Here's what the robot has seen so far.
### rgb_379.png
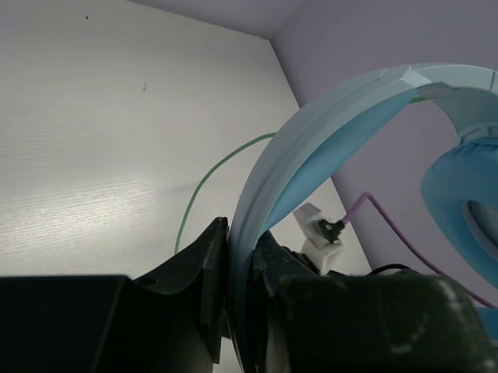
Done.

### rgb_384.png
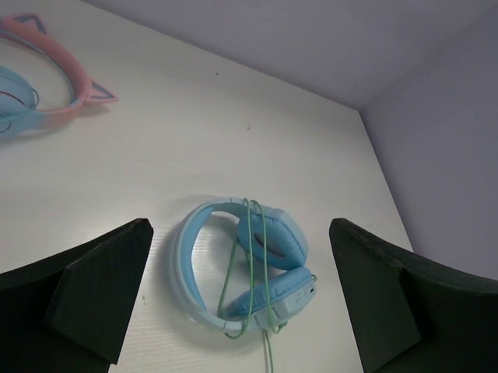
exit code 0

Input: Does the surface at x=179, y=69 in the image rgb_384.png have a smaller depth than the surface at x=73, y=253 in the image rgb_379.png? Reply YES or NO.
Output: NO
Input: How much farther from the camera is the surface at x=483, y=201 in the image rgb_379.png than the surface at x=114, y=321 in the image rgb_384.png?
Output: 3.2 centimeters
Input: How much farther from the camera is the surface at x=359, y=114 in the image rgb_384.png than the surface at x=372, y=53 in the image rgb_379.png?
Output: 24.8 centimeters
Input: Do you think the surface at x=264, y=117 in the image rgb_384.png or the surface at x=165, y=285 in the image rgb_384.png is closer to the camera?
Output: the surface at x=165, y=285 in the image rgb_384.png
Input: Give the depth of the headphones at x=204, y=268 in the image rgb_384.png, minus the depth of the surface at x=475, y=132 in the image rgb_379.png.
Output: 28.7 centimeters
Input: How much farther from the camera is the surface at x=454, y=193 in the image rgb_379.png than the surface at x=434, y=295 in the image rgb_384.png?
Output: 8.9 centimeters
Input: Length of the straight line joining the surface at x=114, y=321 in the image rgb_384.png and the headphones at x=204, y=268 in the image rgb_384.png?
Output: ~32.4 centimeters
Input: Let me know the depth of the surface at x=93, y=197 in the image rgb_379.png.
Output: ~39.5 centimeters
